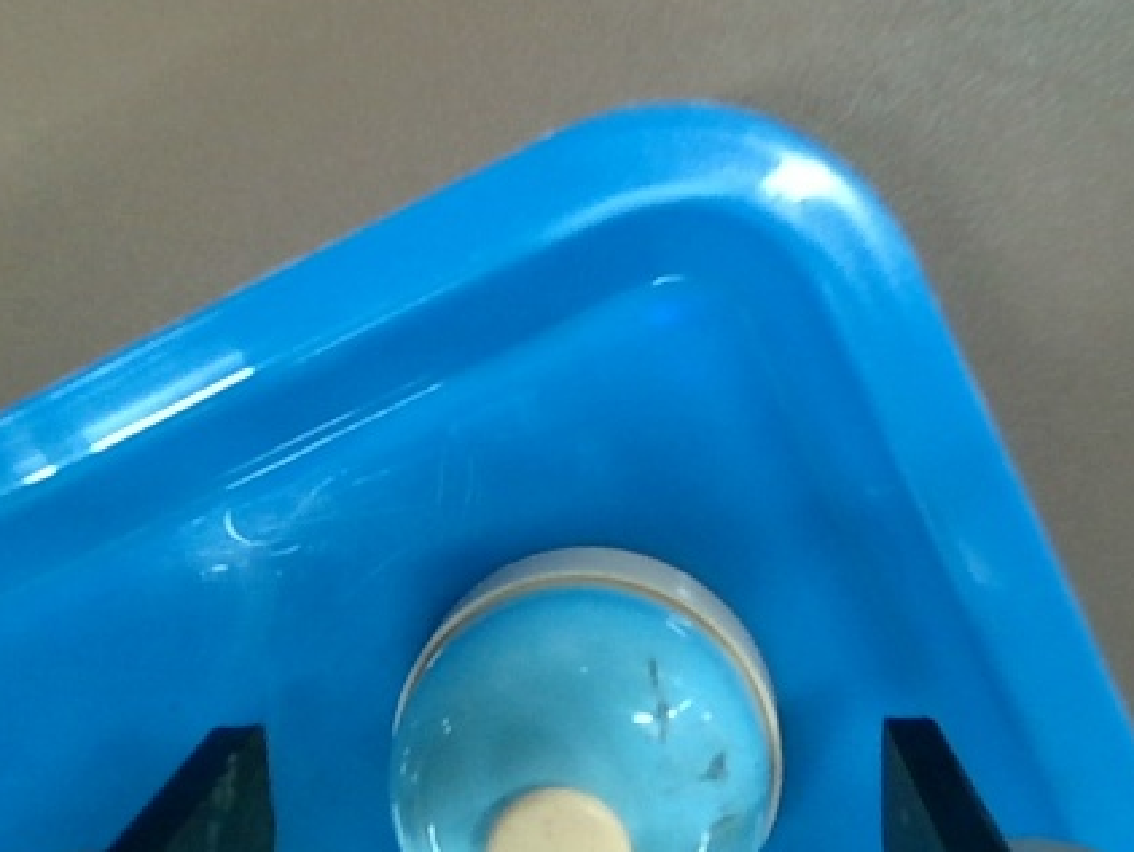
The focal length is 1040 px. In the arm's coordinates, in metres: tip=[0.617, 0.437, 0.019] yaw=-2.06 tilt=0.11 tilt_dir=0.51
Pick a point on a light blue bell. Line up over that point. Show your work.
Light blue bell: pixel (587, 756)
Where the gripper would land: (575, 740)
Error right in the image ≈ 0.003 m
Error up in the image ≈ 0.004 m
Image right, in the arm's axes = (cos(yaw), sin(yaw)) = (cos(-2.06), sin(-2.06)) = (-0.470, -0.883)
Image up, in the arm's axes = (-sin(yaw), cos(yaw)) = (0.883, -0.470)
Move = error right * image right + error up * image up = 0.003 * (-0.470, -0.883) + 0.004 * (0.883, -0.470) = (0.002, -0.005) m
Target = tip + move = (0.617, 0.437) + (0.002, -0.005) = (0.619, 0.432) m
Length of the move = sqrt(0.002^2 + (-0.005)^2) = 0.005 m
Lined up before the move (within 0.02 m)? 0.005 < 0.02, so yes
